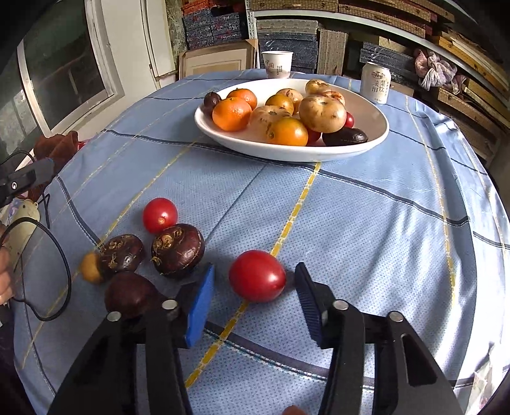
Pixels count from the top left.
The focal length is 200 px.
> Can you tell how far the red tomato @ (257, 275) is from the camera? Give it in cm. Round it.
about 10 cm
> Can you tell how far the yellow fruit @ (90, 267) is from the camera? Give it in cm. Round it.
about 11 cm
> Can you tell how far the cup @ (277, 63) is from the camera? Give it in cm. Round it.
about 34 cm
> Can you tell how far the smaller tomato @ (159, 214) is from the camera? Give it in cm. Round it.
about 14 cm
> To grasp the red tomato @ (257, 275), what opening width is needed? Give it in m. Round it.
about 0.03 m
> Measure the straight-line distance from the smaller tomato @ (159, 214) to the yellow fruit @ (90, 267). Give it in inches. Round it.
about 3 in
